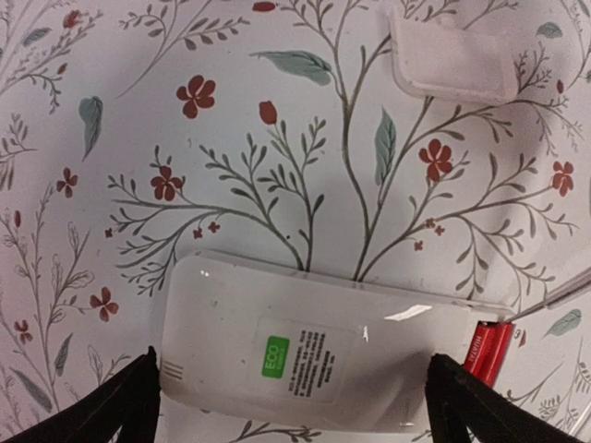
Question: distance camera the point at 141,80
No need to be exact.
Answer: 11 centimeters

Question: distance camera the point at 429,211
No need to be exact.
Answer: 11 centimeters

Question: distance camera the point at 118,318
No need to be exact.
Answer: 11 centimeters

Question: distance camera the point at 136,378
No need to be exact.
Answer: 8 centimeters

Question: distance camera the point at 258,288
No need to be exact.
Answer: 9 centimeters

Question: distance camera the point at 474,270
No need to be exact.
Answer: 11 centimeters

